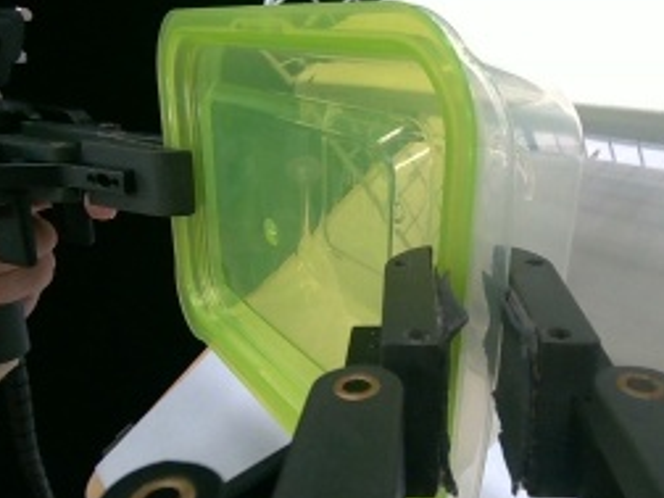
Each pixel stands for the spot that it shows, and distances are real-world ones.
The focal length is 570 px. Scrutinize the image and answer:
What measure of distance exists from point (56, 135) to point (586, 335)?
0.684 feet

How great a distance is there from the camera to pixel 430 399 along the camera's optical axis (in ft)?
0.241

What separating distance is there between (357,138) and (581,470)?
0.398 feet

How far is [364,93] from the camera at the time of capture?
0.167 metres

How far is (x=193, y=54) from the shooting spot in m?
0.202

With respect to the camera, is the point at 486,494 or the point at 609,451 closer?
the point at 609,451

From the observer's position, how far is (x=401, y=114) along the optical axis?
159 mm

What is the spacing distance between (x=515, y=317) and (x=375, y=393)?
28 millimetres

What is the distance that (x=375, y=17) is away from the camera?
0.345ft

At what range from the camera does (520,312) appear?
80 millimetres

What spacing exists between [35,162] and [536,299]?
0.184 m

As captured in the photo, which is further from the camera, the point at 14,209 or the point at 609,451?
the point at 14,209

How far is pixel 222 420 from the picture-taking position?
0.498 metres

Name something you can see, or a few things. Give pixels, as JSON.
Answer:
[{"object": "clear tub", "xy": [523, 162]}]

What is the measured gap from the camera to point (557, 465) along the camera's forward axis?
0.233 feet

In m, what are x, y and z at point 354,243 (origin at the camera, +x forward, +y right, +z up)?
(0.184, 0.008, 0.002)

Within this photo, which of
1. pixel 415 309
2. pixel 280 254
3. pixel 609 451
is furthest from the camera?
pixel 280 254

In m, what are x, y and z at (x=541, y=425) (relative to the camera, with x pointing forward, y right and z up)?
(0.070, 0.027, -0.023)
